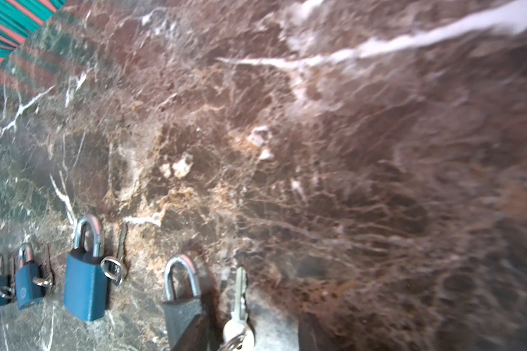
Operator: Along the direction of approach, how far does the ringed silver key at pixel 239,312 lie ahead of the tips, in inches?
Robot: Looks like 0.6 inches.
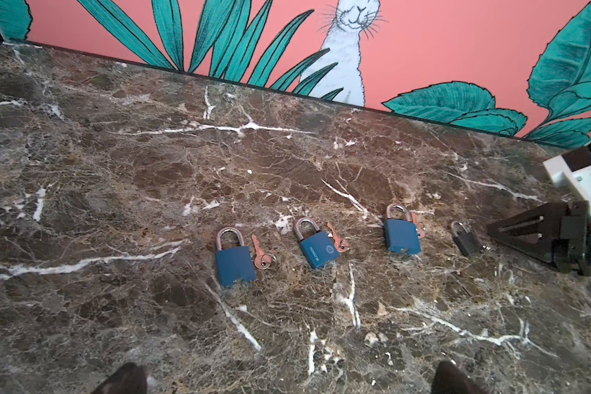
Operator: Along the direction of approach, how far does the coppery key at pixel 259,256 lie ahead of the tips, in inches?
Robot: Looks like 8.6 inches.
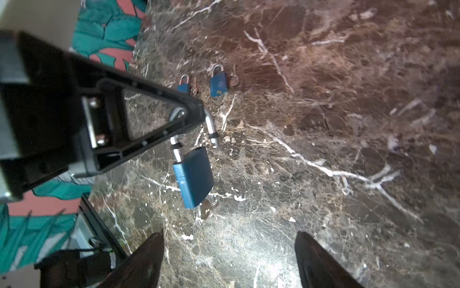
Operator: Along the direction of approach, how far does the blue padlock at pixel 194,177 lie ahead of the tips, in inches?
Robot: Looks like 2.0 inches.
